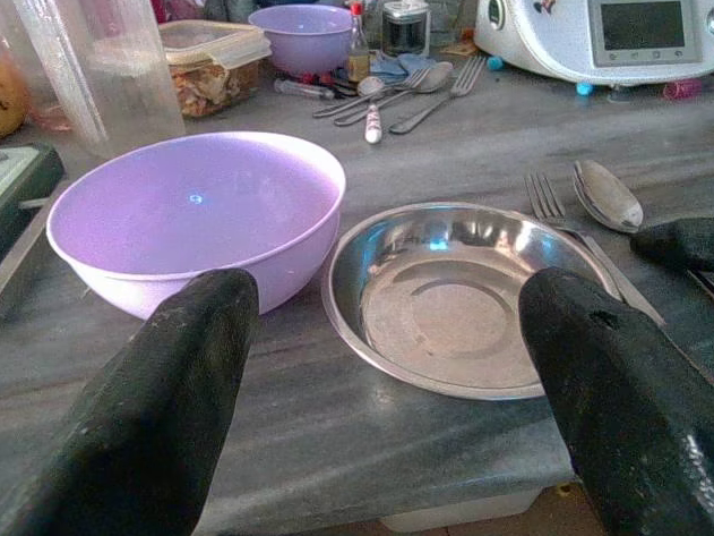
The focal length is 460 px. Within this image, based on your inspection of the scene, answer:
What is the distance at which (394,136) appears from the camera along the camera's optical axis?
16.59 inches

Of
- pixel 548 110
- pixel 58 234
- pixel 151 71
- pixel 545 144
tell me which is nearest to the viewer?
pixel 58 234

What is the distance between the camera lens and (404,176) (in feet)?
1.18

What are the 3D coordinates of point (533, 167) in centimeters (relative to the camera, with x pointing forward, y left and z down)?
(36.8, -14.4, -8.2)

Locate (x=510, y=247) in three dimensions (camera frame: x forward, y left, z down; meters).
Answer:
(0.256, -0.087, -0.012)

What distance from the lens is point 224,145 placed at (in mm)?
277

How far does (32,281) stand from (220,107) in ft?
0.90

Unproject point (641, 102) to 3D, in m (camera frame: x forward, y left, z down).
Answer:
(0.484, -0.307, -0.179)

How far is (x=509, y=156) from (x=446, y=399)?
0.842 ft

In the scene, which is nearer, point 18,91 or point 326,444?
point 326,444

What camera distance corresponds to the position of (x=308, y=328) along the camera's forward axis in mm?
230

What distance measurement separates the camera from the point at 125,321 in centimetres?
24.0

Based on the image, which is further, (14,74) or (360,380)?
(14,74)

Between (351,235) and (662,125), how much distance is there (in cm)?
37.2

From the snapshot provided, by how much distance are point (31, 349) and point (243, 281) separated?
7.64 inches

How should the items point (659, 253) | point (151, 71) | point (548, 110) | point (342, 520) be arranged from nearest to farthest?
point (342, 520), point (659, 253), point (151, 71), point (548, 110)

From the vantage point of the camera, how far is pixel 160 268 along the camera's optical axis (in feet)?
0.80

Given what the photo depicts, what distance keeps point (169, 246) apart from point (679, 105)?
0.52 m

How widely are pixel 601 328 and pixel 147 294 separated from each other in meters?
0.17

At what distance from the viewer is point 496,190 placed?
339mm

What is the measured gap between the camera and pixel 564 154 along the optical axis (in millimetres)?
386

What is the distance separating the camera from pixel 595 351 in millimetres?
71

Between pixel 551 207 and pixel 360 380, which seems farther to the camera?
pixel 551 207
